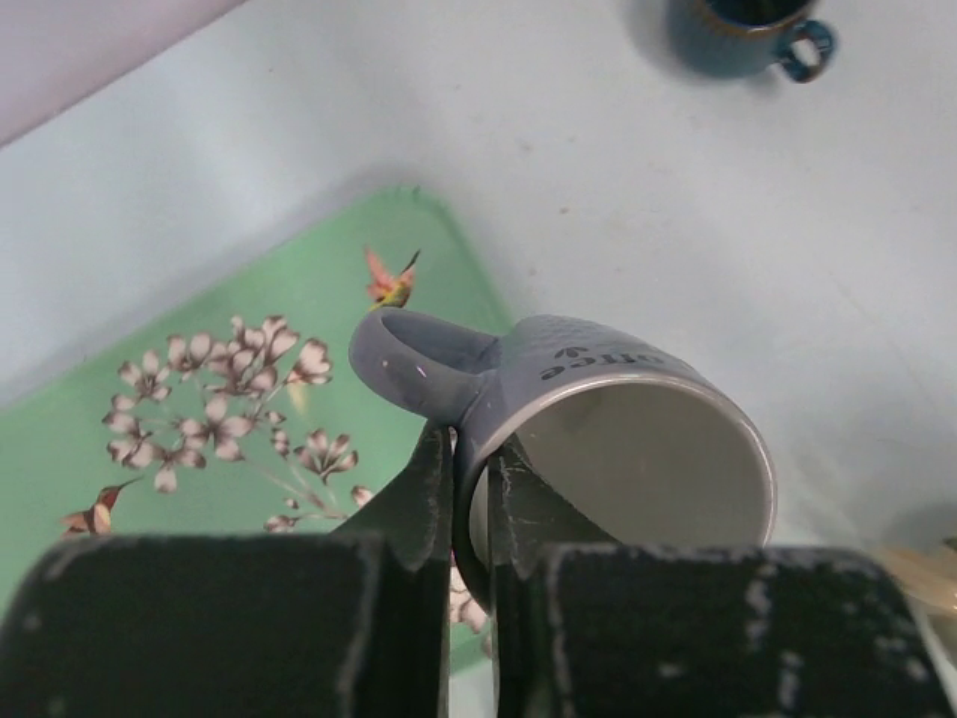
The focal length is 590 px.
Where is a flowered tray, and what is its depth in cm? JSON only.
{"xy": [228, 419], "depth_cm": 41.2}
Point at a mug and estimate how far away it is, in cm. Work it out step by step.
Location: (728, 38)
Edges: (672, 41), (835, 41)
Size in the image = 835 - 672 = 163 px
True size ≈ 9.4 cm
Distance = focal length × true size / size in the image = 590 × 9.4 / 163 = 34.0 cm
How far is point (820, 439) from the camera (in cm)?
37.7
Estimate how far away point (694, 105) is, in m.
0.39
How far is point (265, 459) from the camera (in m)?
0.41
